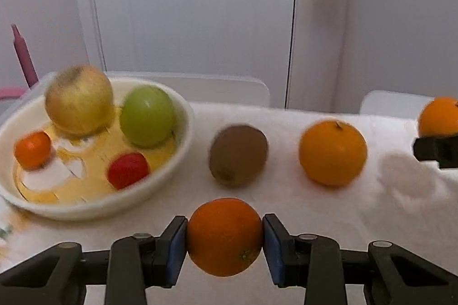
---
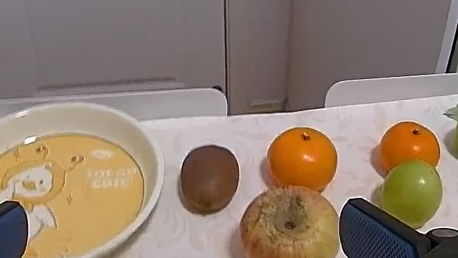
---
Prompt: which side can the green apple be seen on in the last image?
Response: right

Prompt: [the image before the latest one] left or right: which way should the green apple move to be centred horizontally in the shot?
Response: right

